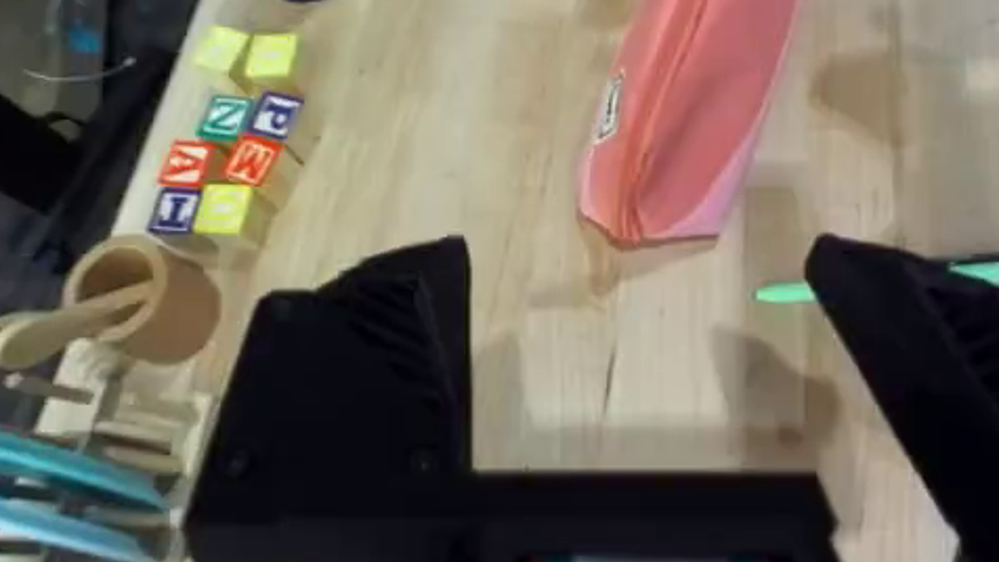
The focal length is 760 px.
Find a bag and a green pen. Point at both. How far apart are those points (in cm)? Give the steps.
Bag: at (693, 49), depth ≈ 34.3 cm
Green pen: at (785, 294), depth ≈ 37.3 cm
Difference in the image plane ≈ 12.6 cm
Depth difference = 37.3 − 34.3 = 3.0 cm
Distance = √(difference in the image plane² + depth difference²) = √(12.6² + 3.0²) = 13.0 cm
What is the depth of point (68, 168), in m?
1.478
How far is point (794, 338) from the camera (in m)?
0.370
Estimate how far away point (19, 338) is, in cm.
34.4
